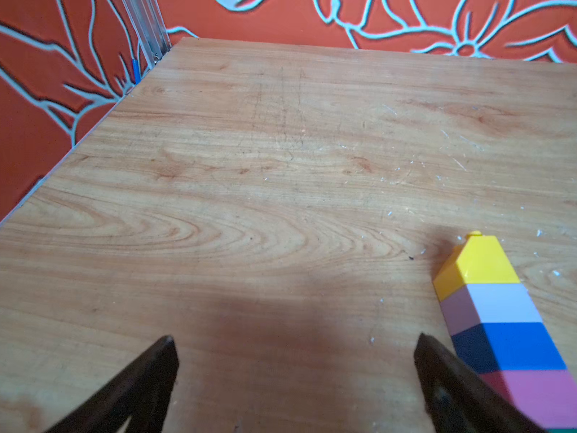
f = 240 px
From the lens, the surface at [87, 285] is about 0.17 m away.
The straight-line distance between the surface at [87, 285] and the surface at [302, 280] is 0.15 m.
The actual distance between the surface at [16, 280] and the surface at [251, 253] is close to 0.17 m.
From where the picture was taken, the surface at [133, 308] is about 0.16 m away.
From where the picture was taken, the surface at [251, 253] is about 0.18 m away.
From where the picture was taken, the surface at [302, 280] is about 0.17 m away.
